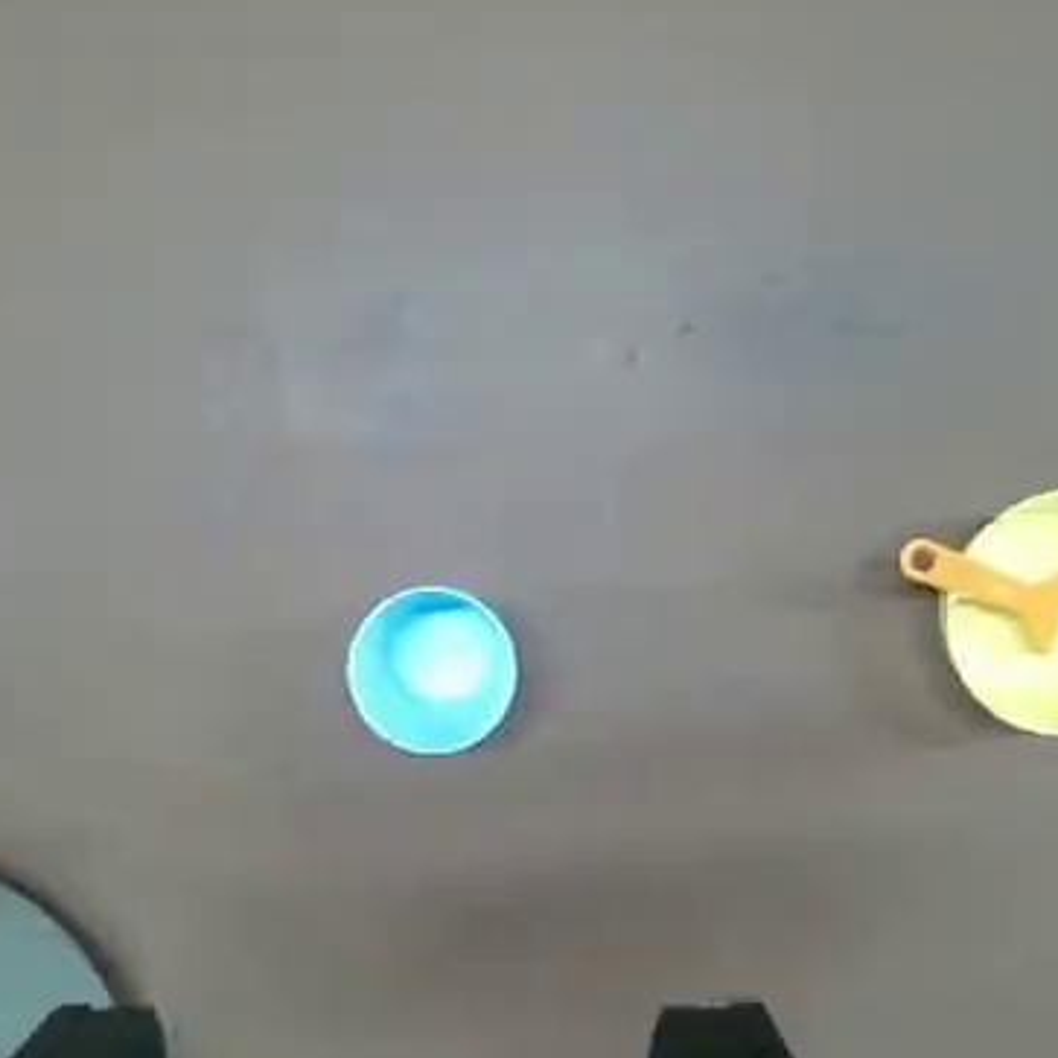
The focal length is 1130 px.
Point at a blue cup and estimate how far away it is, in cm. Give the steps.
Location: (432, 665)
Edge pixels: (432, 587), (432, 753)
Apparent size = 753 − 587 = 166 px
Actual size ≈ 8.1 cm
Distance = focal length × actual size ÷ apparent size = 1130 × 8.1 ÷ 166 = 55.1 cm
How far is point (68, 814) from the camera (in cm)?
61.0
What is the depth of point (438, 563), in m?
0.586
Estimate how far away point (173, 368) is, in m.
0.576
